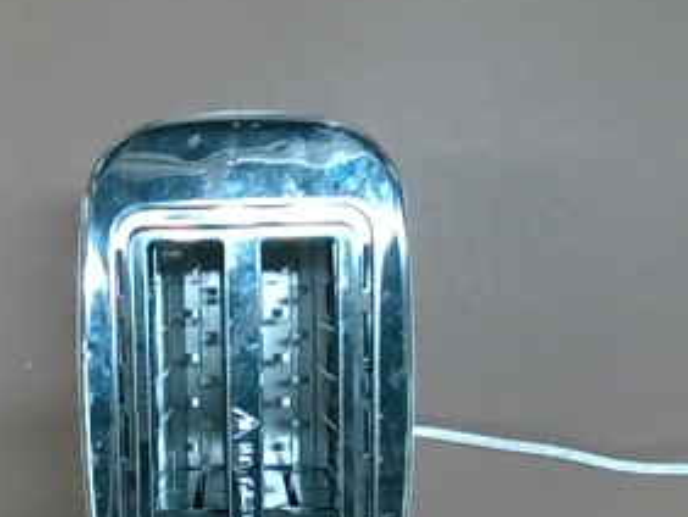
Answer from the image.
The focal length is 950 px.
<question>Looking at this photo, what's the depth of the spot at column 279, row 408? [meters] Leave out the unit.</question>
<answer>0.476</answer>
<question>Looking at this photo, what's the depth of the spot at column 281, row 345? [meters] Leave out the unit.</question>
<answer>0.475</answer>
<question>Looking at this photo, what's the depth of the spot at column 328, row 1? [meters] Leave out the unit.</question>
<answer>0.618</answer>
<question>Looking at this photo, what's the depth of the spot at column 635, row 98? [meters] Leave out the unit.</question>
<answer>0.640</answer>
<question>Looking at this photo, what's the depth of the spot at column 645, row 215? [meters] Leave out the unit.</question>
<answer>0.640</answer>
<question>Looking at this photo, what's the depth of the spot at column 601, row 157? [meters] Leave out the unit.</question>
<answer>0.637</answer>
